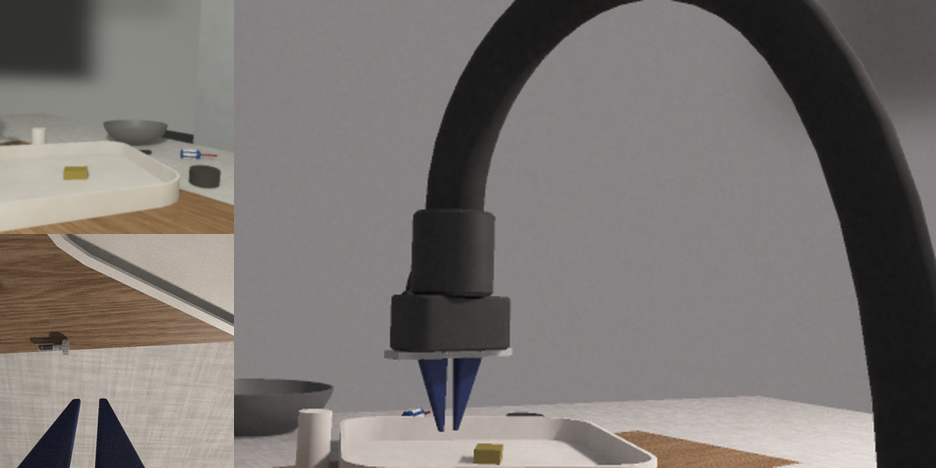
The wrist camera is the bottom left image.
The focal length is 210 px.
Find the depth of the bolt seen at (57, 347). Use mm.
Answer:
155 millimeters
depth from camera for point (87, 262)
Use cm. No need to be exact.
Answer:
11 centimeters
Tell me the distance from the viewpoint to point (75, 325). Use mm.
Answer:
157 millimeters
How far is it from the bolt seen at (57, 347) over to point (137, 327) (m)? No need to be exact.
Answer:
0.06 meters
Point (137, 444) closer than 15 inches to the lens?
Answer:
Yep
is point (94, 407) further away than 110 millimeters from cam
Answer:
Yep
